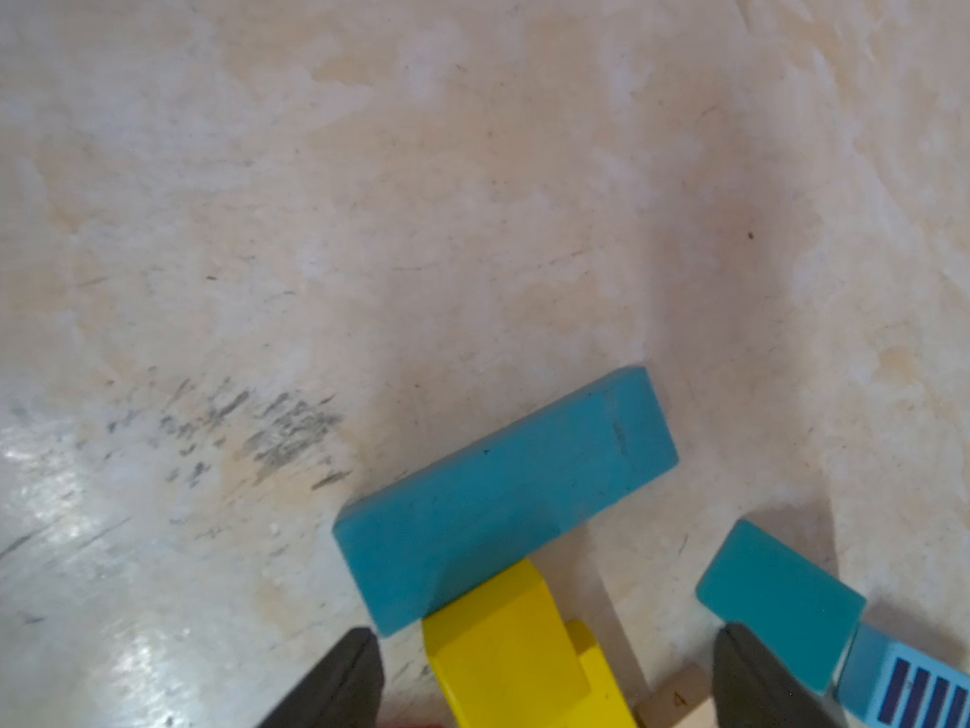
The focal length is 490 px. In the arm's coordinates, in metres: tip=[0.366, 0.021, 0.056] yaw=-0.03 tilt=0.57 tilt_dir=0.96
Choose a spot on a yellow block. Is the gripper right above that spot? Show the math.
Yellow block: pixel (501, 652)
Going straight down, the gripper lands at: (519, 611)
Offset right in the image ≈ -0.005 m
Offset up in the image ≈ -0.008 m
Image right, in the arm's axes = (cos(yaw), sin(yaw)) = (cos(-0.03), sin(-0.03)) = (1.000, -0.030)
Image up, in the arm's axes = (-sin(yaw), cos(yaw)) = (0.030, 1.000)
Move = offset right · image right + offset up · image up = -0.005 · (1.000, -0.030) + (-0.008) · (0.030, 1.000) = (-0.005, -0.008) m
New position = tip + move = (0.366, 0.021) + (-0.005, -0.008) = (0.361, 0.013) m
Length of the move = √((-0.005)² + (-0.008)²) = 0.009 m
Lined up (within 0.02 m)? 0.009 < 0.02, so yes
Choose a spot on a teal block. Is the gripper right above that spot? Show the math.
Teal block: pixel (764, 589)
Going straight down, the gripper lands at: (519, 611)
Offset right in the image ≈ 0.083 m
Offset up in the image ≈ -0.012 m, ignoring height (the point only appears above the landing spot because of the viewpoint)
Image right, in the arm's axes = (cos(yaw), sin(yaw)) = (cos(-0.03), sin(-0.03)) = (1.000, -0.030)
Image up, in the arm's axes = (-sin(yaw), cos(yaw)) = (0.030, 1.000)
Move = offset right · image right + offset up · image up = 0.083 · (1.000, -0.030) + (-0.012) · (0.030, 1.000) = (0.083, -0.014) m
New position = tip + move = (0.366, 0.021) + (0.083, -0.014) = (0.449, 0.007) m
Length of the move = √(0.083² + (-0.014)²) = 0.084 m
Lined up (within 0.02 m)? 0.084 ≥ 0.02, so no
